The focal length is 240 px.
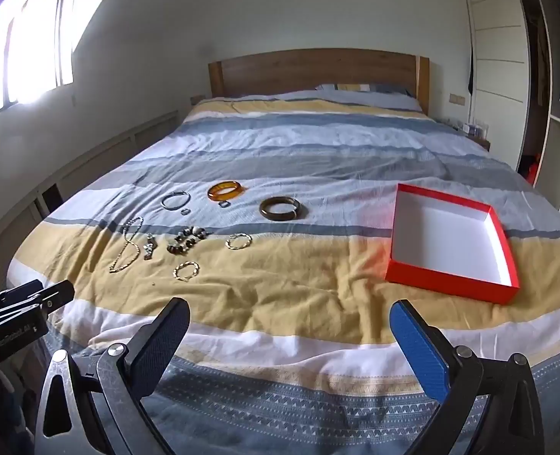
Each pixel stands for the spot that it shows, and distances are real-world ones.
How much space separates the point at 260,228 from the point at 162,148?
87.0 cm

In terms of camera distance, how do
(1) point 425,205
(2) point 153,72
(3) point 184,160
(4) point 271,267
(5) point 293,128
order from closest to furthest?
(4) point 271,267 < (1) point 425,205 < (3) point 184,160 < (5) point 293,128 < (2) point 153,72

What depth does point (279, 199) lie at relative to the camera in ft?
1.464

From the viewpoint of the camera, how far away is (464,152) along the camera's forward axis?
0.631 m

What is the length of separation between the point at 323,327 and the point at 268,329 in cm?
5.9

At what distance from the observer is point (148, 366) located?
0.211ft

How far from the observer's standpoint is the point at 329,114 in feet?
3.946

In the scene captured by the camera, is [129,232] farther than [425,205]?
Yes

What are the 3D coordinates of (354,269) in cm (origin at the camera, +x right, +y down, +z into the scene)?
(9.8, 5.5, 29.4)

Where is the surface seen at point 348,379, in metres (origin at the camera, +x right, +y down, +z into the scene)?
(0.061, 0.138, 0.175)

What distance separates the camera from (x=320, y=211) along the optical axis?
0.409m

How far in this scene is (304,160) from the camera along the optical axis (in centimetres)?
61.2

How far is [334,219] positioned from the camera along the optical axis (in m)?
0.386

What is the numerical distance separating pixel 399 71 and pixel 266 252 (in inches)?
75.83

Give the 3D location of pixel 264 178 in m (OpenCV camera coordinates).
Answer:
(-0.036, -0.115, 0.542)

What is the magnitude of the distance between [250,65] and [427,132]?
1.506 metres

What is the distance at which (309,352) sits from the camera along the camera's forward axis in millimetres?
207

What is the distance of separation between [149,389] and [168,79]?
244.7 centimetres

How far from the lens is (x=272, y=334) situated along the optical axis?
23.0cm

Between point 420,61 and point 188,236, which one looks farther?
point 420,61

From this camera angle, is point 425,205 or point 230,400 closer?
point 230,400

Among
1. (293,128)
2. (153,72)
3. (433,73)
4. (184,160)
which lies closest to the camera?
(184,160)

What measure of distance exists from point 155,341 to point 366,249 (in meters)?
0.303
